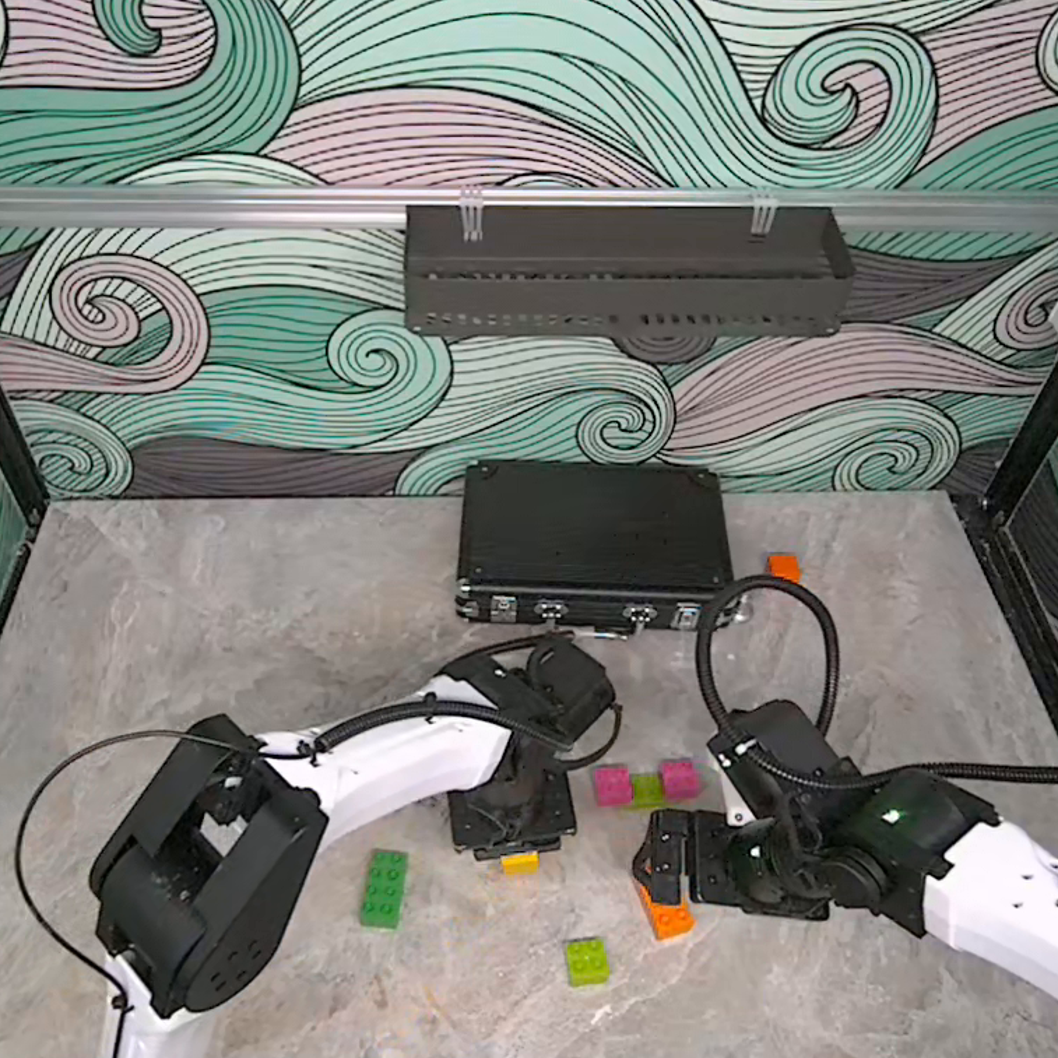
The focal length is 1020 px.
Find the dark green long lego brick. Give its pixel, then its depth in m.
(387, 881), 0.910 m
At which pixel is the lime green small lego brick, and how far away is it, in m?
(586, 960), 0.863 m
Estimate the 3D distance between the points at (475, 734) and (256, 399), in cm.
67.5
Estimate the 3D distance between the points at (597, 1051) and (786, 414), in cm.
73.8
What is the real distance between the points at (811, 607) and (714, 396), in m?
0.493
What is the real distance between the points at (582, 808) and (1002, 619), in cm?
54.0
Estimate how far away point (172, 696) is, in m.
1.060
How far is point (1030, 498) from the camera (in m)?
1.234
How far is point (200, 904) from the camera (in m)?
0.505
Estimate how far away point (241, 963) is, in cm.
51.5
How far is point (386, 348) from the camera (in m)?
1.129
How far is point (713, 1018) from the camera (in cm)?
85.2
